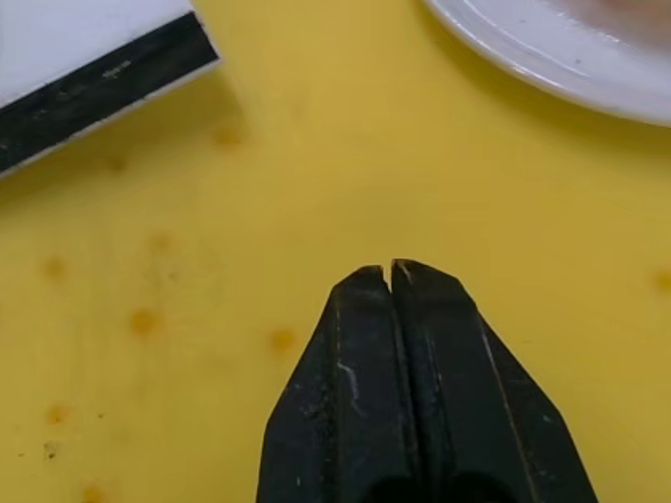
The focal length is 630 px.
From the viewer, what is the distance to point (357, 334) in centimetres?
7.6

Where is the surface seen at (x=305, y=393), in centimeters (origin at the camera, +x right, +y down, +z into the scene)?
(-0.3, 1.6, 7.0)

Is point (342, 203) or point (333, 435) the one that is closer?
point (333, 435)

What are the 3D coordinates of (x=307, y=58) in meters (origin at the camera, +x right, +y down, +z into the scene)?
(-0.007, -0.044, 0.139)

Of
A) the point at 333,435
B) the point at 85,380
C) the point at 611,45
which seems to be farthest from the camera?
the point at 611,45

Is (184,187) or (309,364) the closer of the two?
(309,364)

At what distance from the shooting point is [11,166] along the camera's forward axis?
11.5cm

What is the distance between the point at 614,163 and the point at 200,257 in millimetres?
86

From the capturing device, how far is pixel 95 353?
107 mm

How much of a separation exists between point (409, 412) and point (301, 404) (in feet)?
0.039

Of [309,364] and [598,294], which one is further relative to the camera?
[598,294]

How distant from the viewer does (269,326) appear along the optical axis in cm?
10.9

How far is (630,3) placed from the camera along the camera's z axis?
123 mm

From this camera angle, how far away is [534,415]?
0.225ft

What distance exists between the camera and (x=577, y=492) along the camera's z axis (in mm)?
62

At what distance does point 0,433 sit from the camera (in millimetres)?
101

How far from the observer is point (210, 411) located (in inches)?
4.04

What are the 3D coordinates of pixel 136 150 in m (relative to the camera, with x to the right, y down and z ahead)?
(-0.041, -0.021, 0.125)

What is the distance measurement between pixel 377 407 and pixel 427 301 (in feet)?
0.066

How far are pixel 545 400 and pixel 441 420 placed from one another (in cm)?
1.4

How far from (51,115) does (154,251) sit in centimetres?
3.2

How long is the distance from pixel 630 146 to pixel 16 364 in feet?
0.414

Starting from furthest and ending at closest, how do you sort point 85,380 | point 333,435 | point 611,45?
point 611,45, point 85,380, point 333,435
